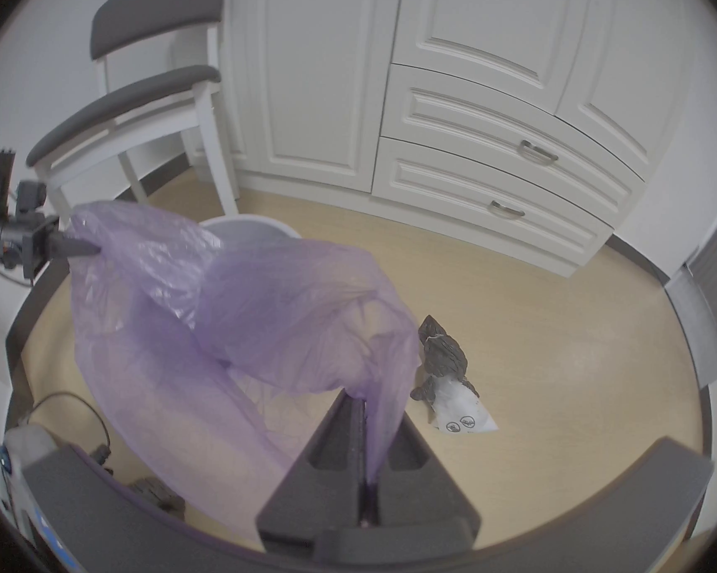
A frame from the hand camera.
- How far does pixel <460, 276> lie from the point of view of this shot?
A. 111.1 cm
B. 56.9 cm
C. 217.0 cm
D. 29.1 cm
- B
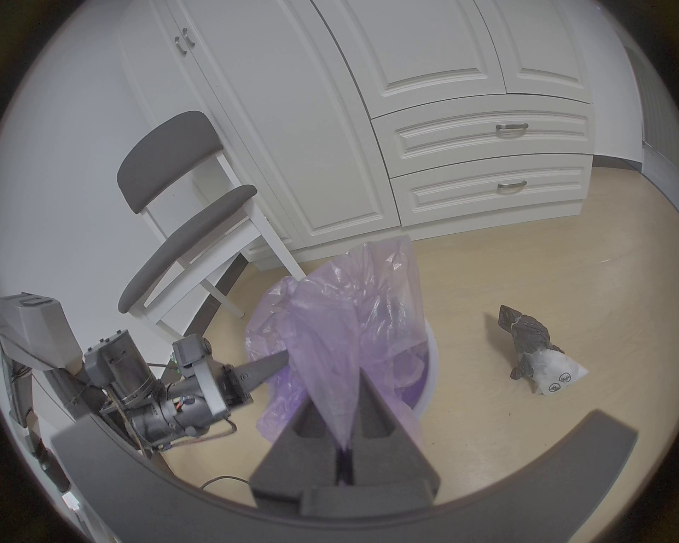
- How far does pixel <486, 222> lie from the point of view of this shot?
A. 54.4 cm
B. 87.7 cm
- A
